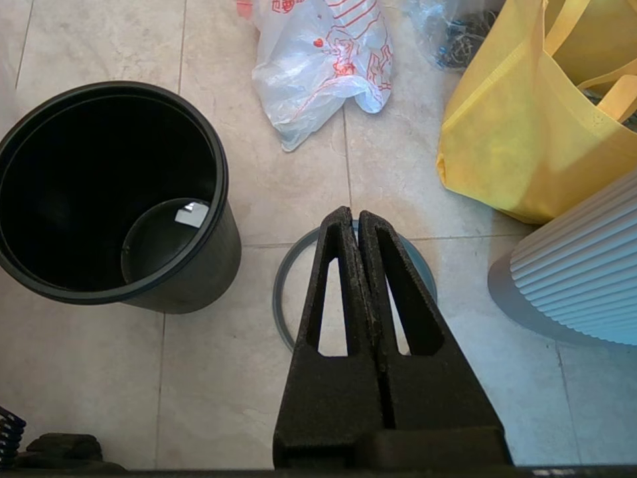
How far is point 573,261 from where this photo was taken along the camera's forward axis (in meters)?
0.47

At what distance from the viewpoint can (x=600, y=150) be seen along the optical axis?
1.474 ft

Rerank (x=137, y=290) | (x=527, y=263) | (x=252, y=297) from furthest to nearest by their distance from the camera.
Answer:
(x=252, y=297) > (x=527, y=263) > (x=137, y=290)

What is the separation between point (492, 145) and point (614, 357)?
0.39 meters

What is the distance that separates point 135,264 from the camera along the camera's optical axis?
2.266 ft

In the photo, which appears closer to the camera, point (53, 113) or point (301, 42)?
point (53, 113)

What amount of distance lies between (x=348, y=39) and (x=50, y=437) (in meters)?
0.70

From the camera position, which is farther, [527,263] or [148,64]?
[148,64]

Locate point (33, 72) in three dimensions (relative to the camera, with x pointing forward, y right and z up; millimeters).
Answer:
(800, -531, 311)

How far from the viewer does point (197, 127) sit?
1.593 feet

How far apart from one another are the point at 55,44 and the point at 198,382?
0.70 m

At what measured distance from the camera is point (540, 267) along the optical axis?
0.53 metres

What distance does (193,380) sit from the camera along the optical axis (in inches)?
24.98

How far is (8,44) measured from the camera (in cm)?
82.1

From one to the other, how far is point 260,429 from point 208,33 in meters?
0.73

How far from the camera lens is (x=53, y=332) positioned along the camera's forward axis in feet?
2.12

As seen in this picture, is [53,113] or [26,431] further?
[26,431]

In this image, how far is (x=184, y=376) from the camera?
2.085 ft

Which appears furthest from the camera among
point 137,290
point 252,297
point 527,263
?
point 252,297

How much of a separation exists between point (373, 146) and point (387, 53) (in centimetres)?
16.0

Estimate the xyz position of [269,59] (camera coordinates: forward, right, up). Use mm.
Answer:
(724, -82, 301)

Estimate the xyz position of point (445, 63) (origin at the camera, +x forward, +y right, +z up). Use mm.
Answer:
(804, 238, 329)

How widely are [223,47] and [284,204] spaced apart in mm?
352
